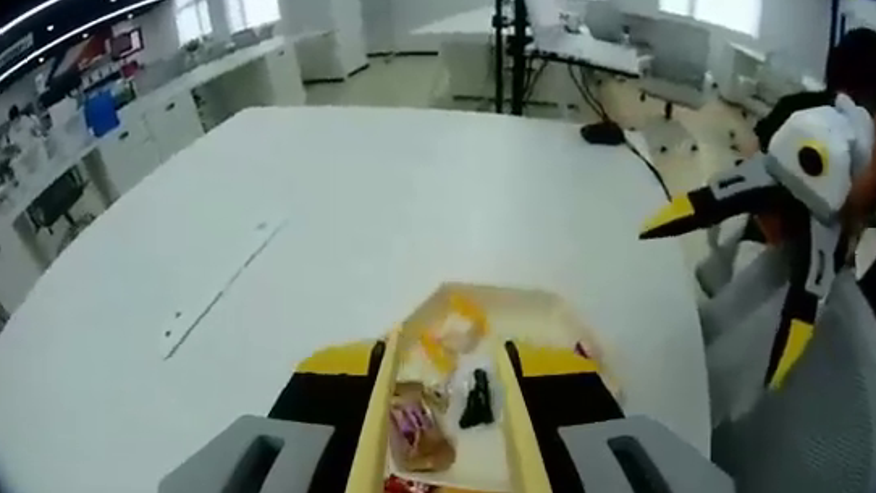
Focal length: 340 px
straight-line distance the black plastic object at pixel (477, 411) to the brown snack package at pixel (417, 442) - 55 mm
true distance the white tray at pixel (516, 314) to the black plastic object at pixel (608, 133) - 458 mm
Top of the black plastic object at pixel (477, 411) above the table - 24 mm
